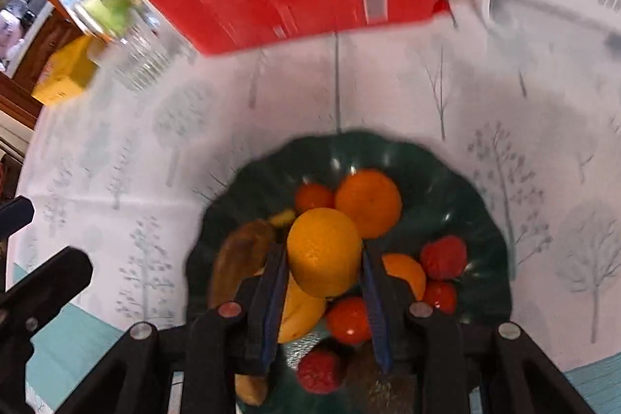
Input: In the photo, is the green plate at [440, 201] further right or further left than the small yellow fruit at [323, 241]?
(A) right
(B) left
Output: A
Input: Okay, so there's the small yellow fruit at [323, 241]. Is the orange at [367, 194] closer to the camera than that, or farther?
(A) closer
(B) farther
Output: B
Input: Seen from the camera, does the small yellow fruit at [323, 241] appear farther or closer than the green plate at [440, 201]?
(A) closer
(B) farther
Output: A
